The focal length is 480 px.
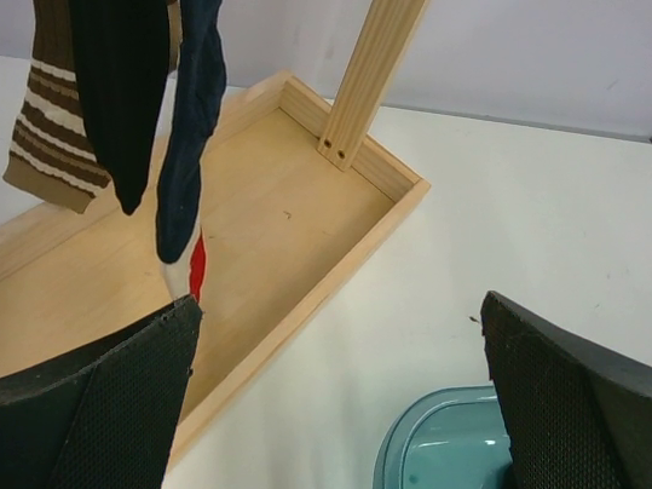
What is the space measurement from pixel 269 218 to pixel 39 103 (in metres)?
0.251

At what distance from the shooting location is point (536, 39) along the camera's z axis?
65.9cm

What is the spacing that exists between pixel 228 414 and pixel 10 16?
492mm

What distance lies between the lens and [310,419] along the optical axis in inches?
17.10

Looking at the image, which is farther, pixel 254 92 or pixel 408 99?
pixel 408 99

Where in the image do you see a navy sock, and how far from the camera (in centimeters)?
(191,110), 18.4 centimeters

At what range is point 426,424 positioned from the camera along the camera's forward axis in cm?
40.3

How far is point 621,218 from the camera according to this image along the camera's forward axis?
71.6cm

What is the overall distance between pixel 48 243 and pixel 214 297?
0.155 metres

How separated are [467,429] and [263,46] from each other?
508 mm

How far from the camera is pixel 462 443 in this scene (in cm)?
45.7

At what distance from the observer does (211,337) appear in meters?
0.443

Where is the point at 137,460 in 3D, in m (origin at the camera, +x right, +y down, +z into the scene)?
(-0.042, 0.048, 0.105)

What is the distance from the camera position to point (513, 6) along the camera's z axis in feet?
1.992

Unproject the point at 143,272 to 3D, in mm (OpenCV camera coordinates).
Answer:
(-174, 27, 457)

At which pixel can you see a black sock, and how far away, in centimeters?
[119, 73], 27.2 centimeters

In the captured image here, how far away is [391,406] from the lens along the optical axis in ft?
1.514

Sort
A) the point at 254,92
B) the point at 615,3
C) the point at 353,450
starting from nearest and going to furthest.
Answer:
the point at 353,450 < the point at 254,92 < the point at 615,3

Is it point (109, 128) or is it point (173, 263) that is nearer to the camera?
point (173, 263)

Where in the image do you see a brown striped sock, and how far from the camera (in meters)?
(51, 110), 0.329 meters
